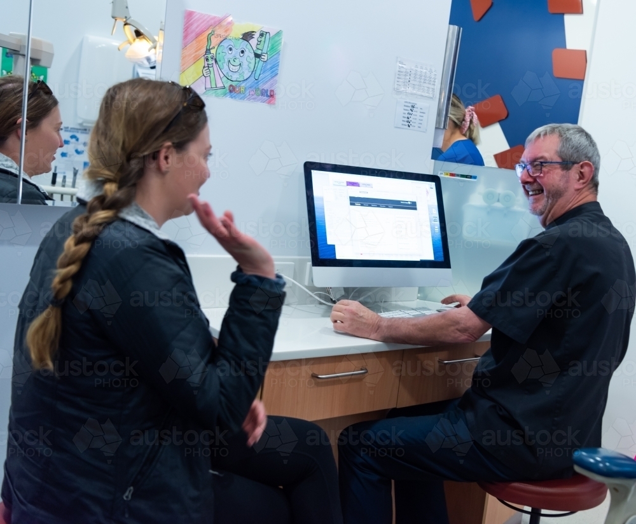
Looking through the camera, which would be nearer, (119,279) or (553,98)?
(119,279)

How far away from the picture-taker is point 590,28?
304 centimetres

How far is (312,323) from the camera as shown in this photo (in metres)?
1.83

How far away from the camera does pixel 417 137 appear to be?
2.35 meters

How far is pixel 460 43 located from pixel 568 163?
161cm

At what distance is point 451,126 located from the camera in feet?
9.40

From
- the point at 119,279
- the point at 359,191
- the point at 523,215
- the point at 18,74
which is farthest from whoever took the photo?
the point at 523,215

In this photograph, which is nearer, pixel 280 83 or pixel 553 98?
pixel 280 83

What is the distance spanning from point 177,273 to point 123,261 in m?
0.09

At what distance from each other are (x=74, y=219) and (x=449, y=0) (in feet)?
6.30

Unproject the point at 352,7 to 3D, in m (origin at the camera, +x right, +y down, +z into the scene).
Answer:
(0.12, -0.92, 2.13)

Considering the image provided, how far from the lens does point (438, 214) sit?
2143 millimetres

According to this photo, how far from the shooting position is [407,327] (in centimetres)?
167

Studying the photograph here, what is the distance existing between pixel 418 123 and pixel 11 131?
4.81 feet

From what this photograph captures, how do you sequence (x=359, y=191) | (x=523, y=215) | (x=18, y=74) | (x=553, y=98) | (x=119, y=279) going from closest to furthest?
(x=119, y=279), (x=18, y=74), (x=359, y=191), (x=523, y=215), (x=553, y=98)

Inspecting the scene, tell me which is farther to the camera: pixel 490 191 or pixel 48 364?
pixel 490 191

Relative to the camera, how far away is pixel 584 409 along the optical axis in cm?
157

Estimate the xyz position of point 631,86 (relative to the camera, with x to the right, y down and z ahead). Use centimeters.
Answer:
(142, -79, 265)

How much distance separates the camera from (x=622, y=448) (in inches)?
105

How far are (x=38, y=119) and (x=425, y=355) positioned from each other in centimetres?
129

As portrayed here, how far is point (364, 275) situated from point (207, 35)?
91 cm

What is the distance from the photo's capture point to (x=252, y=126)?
197 cm

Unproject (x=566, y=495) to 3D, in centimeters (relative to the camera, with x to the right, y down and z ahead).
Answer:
(63, 59, 149)
